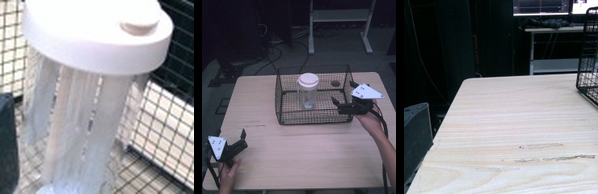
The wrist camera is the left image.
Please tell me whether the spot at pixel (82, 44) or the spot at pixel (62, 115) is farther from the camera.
spot at pixel (62, 115)
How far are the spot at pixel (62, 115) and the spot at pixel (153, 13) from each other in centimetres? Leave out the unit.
7.7
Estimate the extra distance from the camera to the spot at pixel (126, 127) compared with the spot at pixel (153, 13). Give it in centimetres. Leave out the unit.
4.2
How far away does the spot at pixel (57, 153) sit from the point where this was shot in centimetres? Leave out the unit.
24.8
